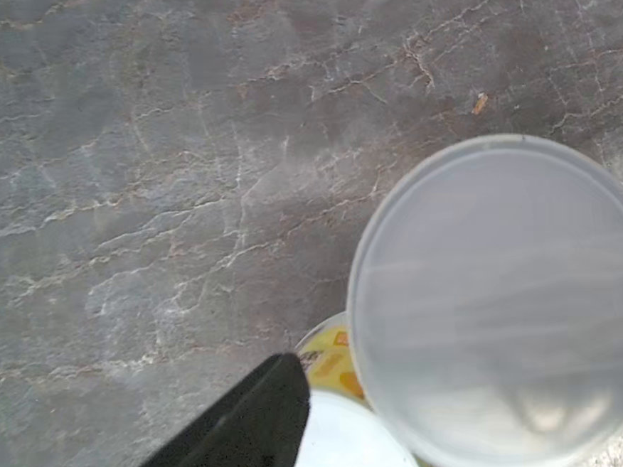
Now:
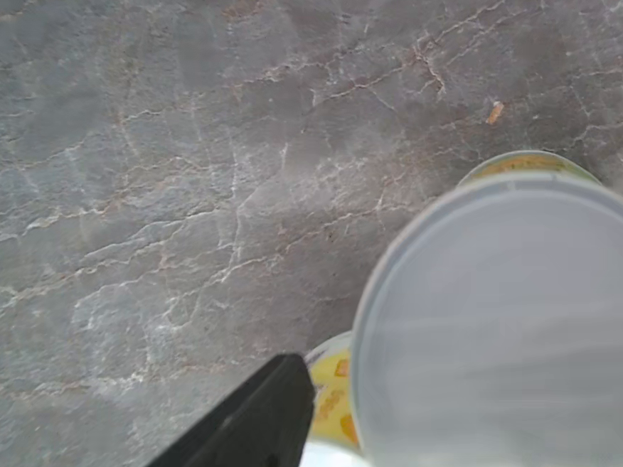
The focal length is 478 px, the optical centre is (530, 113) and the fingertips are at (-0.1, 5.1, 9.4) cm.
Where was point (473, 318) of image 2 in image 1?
[454, 261]
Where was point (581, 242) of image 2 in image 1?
[546, 193]
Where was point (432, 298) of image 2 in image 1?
[418, 247]
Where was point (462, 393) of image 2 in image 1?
[445, 327]
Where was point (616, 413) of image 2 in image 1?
[581, 343]
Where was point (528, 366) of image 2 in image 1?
[503, 302]
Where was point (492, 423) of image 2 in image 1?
[472, 354]
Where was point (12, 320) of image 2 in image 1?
[29, 308]
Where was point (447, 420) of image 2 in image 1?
[434, 352]
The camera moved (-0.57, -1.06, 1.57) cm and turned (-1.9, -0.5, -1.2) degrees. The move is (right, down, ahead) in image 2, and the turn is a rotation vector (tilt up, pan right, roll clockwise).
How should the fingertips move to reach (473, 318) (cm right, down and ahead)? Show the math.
Match in image 1: (454, 261)
Lens distortion: small
Without the rotation = (454, 261) rotated by (1.9, 0.5, 1.2) degrees = (456, 242)
Disparity in y = 242 - 318 = -76 px
Pixels from centre = 242 - 113 = 129 px
Depth = (focal length * move down - pixels from centre * move ahead) / disparity = (478 * (-1.06) - 129 * 1.57) / (-76) = (-506.68 - 202.53) / (-76) = -709.21 / (-76) = 9.3 cm
Right of the camera: about -1.1 cm
Down from the camera: about 3.7 cm
From the fingertips = (right, down, depth) - fingertips = (-1.1, 3.7, 9.3) - (-0.1, 5.1, 9.4) = (-1.0, -1.4, -0.1) cm
Between the fingers? maybe
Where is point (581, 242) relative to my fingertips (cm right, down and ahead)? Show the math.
Match in image 1: (546, 193)
Lens distortion: small
Without the rotation = (546, 193) rotated by (1.9, 0.5, 1.2) degrees = (549, 177)
Disparity in y = 177 - 242 = -65 px
Pixels from centre = 177 - 113 = 64 px
Depth = (focal length * move down - pixels from centre * move ahead) / disparity = (478 * (-1.06) - 64 * 1.57) / (-65) = (-506.68 - 100.48) / (-65) = -607.16 / (-65) = 9.3 cm
Right of the camera = (x - centre x) * depth / focal length = (581 - 530) * 9.3 / 478 = 1.0 cm
Down from the camera = (y - centre y) * depth / focal length = (242 - 113) * 9.3 / 478 = 2.5 cm
From the fingertips = (right, down, depth) - fingertips = (1.0, 2.5, 9.3) - (-0.1, 5.1, 9.4) = (1.1, -2.6, -0.1) cm
Between the fingers? no
